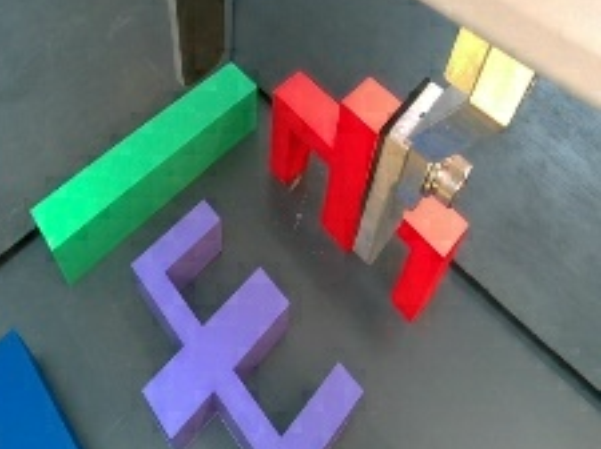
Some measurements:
Please, the length of the long green bar?
A) 10.9 centimetres
B) 19.6 centimetres
C) 6.0 centimetres

B) 19.6 centimetres

